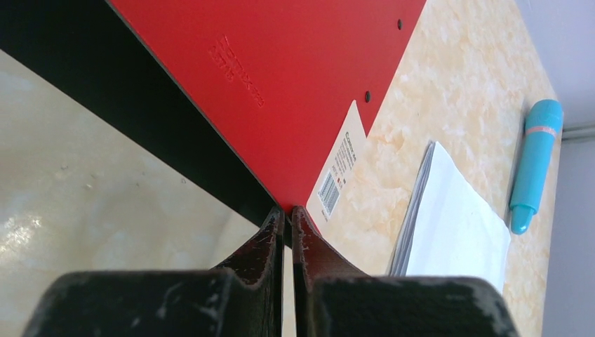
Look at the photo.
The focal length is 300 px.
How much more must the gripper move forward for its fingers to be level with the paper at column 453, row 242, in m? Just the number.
0.066
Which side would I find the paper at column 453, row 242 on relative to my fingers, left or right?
right
